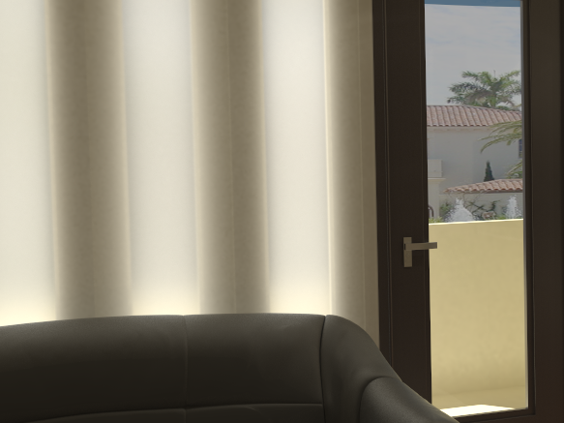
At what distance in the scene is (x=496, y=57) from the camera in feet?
12.6

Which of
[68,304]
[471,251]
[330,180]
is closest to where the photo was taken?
[68,304]

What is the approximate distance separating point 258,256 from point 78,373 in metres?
0.89

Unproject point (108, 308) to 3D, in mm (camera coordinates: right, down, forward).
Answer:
(-670, 377, 3419)

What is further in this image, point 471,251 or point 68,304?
point 471,251

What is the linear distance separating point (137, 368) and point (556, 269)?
6.57ft

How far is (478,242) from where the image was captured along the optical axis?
3.86 meters

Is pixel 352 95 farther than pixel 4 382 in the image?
Yes

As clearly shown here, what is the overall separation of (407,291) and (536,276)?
644 mm

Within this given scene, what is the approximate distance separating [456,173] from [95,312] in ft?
5.44

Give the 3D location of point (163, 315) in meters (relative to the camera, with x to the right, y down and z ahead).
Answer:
(-0.44, 0.39, 3.26)

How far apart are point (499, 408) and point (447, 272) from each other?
70cm

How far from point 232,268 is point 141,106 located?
0.74 m

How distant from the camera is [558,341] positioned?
3.94 metres

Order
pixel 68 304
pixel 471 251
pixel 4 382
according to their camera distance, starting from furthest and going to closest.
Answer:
pixel 471 251 > pixel 68 304 > pixel 4 382

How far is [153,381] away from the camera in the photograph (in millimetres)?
3046

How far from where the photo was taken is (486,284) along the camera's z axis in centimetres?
387

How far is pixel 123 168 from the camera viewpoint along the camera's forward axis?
11.2 feet

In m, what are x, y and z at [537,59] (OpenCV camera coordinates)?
(1.17, -0.70, 3.86)

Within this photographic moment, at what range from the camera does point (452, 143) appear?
3.81 m

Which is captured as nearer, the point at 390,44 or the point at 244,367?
the point at 244,367

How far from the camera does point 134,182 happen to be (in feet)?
11.2

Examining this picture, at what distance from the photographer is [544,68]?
12.7 feet
